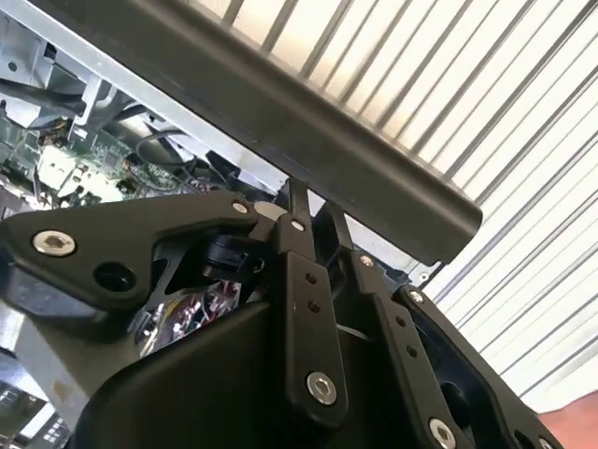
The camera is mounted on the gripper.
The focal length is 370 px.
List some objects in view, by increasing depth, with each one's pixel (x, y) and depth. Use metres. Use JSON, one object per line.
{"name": "black metal bar", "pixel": [190, 57], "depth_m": 0.169}
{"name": "black cable", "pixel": [139, 108], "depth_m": 0.234}
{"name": "black cable", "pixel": [68, 105], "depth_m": 0.262}
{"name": "black metal bar", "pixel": [339, 17], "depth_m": 0.299}
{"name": "black metal bar", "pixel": [277, 30], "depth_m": 0.307}
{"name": "black metal bar", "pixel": [346, 94], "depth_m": 0.324}
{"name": "black metal bar", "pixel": [388, 113], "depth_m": 0.327}
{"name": "black metal bar", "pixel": [418, 147], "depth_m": 0.335}
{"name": "black cable", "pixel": [138, 151], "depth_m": 0.348}

